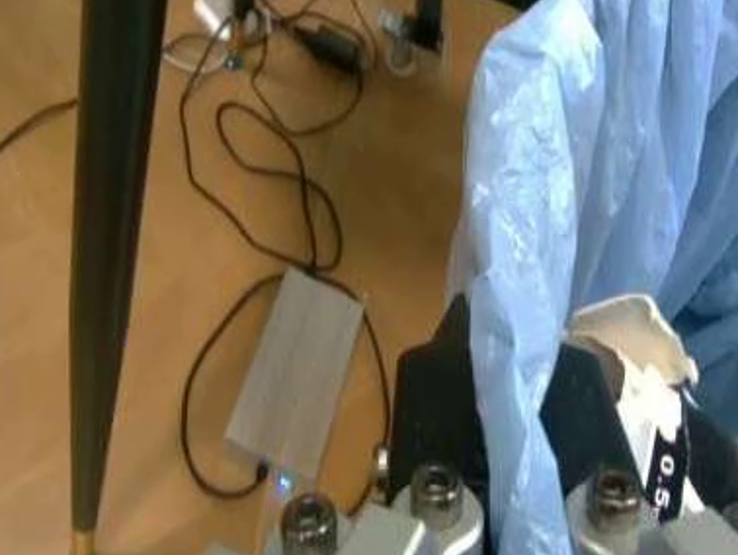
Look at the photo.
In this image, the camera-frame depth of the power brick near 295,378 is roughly 92.3 centimeters.
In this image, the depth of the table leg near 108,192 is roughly 42.4 centimeters.
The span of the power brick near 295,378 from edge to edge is 12.9 centimeters.
